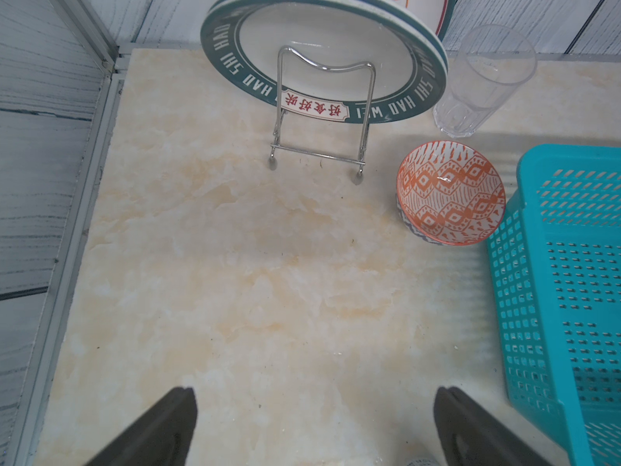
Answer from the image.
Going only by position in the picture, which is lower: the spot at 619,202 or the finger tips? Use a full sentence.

The finger tips are lower in the picture.

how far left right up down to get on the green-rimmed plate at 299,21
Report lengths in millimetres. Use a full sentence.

Before approaching the green-rimmed plate at 299,21, the arm must first move 5mm left and 138mm up.

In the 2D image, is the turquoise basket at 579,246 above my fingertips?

Yes.

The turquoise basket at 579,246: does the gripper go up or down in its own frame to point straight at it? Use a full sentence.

To aim directly at the turquoise basket at 579,246, the end effector must shift, in its own frame, down.

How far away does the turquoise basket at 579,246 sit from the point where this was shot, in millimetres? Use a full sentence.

The camera is separated from the turquoise basket by 318mm.

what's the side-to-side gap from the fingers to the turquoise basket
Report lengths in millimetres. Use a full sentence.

I need to move sideways to line up with the turquoise basket, and the move is 332mm right.

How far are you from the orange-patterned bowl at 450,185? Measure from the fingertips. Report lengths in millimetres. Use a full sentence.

The separation between the fingertips and the orange-patterned bowl measures 309mm.

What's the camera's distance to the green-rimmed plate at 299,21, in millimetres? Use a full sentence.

Judging by eye, the green-rimmed plate at 299,21 is 185mm from the camera.

